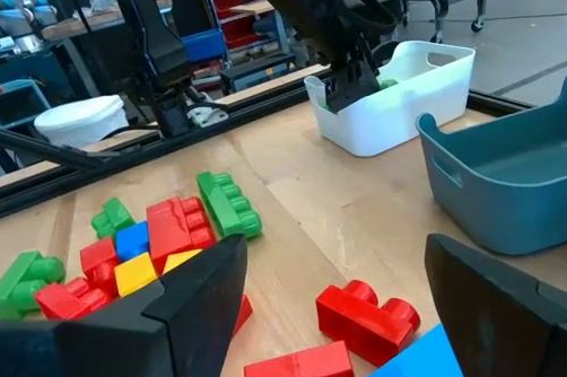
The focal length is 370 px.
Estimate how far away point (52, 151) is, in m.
0.513
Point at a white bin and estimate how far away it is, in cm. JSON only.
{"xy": [371, 126], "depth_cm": 41.8}
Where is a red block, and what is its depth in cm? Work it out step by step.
Position in the image: (375, 329)
Edges: (323, 292), (407, 343)
Span in the image = √((407 - 323)² + (343 - 292)²) = 98 px
Real span ≈ 6.1 cm
Distance = focal length · real span / span in the image = 370 · 6.1 / 98 = 23.0 cm
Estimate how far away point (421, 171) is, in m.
0.404
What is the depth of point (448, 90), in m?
0.430
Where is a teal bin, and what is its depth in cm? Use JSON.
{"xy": [518, 168], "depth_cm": 37.1}
